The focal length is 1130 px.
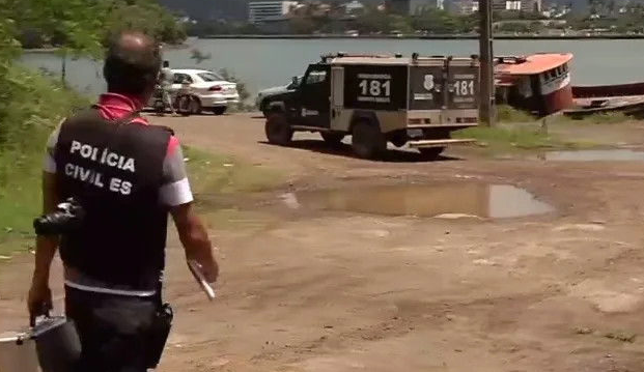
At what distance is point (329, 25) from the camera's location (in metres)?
78.8

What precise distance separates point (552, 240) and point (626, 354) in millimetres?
4539

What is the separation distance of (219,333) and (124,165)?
4484mm

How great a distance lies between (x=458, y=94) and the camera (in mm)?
21678

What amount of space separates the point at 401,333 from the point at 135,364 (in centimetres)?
449

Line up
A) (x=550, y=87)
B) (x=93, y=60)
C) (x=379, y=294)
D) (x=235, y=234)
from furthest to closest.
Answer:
(x=550, y=87) > (x=93, y=60) > (x=235, y=234) > (x=379, y=294)

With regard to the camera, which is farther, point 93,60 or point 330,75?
point 330,75

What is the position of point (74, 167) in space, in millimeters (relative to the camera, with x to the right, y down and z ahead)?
(-872, -66, 3947)

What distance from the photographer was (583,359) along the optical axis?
7.66m

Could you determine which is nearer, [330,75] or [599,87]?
[330,75]

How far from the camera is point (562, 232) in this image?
505 inches

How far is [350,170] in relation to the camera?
19199mm

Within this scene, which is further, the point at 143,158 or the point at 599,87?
the point at 599,87

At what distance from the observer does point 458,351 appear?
25.6 ft

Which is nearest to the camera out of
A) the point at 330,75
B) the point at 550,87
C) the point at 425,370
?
the point at 425,370

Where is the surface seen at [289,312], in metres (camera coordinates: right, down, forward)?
(-0.25, 1.00, 8.86)

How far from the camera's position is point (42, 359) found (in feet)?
13.0

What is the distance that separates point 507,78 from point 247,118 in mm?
8499

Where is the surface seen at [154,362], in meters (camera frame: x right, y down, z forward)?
(-0.61, 0.64, 4.09)

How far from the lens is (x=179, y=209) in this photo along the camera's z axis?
13.0 ft

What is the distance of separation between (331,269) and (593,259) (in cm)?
270

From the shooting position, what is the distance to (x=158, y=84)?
4168mm

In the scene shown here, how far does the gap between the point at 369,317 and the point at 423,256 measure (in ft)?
8.80
